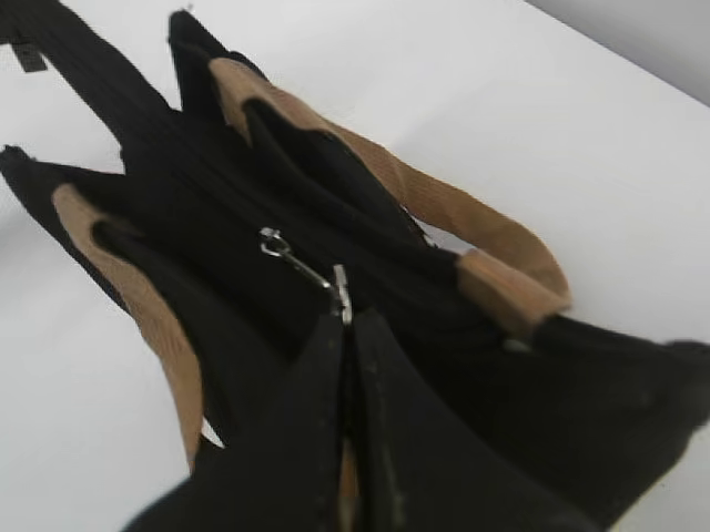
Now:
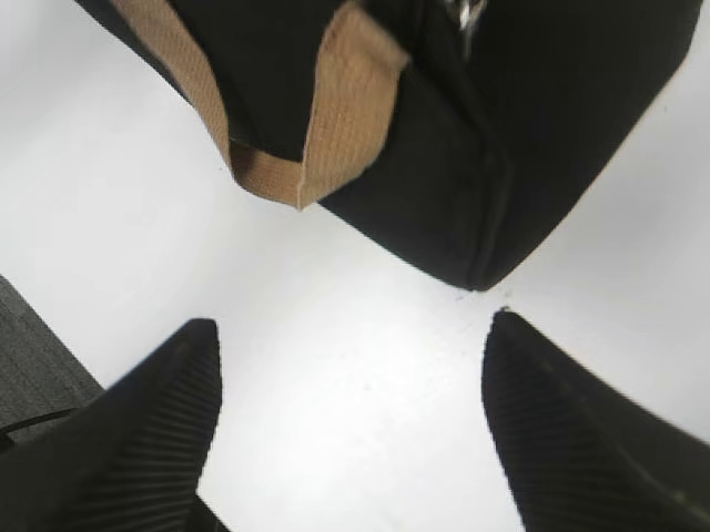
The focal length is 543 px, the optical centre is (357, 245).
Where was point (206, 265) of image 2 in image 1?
out of view
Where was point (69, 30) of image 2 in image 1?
[34, 268]
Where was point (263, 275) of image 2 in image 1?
out of view
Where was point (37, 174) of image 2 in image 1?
out of view
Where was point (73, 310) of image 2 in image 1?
out of view
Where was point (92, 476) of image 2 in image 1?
on the gripper
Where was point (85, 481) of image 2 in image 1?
on the gripper
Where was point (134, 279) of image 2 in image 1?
out of view
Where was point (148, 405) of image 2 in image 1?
on the gripper
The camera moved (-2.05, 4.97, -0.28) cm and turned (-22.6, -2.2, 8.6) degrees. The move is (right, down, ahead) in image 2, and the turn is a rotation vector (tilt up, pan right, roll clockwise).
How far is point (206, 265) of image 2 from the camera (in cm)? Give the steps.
In image 1: out of view, so can't triangulate
Depth ~ 34.7 cm
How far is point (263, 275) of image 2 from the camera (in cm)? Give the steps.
In image 1: out of view, so can't triangulate
Depth ~ 33.2 cm
